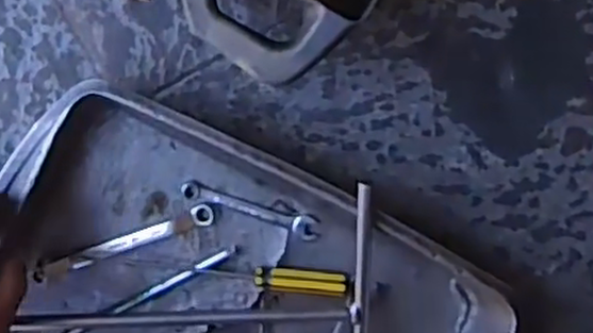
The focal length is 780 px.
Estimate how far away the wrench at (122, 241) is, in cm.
57.2
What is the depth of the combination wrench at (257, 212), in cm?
56.5
